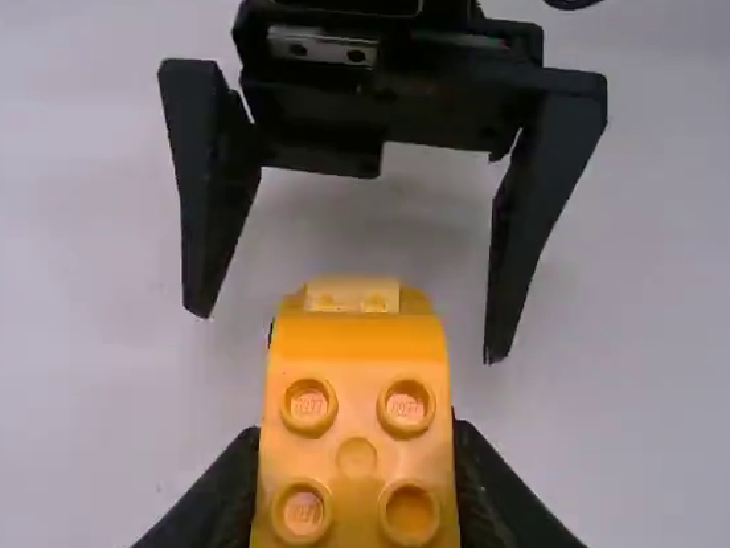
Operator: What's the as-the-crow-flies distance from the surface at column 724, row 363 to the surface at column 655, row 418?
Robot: 39 millimeters.
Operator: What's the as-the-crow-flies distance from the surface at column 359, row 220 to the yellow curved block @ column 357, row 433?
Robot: 171 millimeters.
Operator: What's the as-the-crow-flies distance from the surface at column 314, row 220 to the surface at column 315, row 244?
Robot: 15 millimeters.
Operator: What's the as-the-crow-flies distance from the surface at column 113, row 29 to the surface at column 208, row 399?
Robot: 314 millimeters.
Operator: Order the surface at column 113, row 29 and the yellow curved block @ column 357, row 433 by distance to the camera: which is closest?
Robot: The yellow curved block @ column 357, row 433.
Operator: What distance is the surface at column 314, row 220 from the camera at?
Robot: 252 millimeters.
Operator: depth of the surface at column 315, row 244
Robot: 243 millimeters.
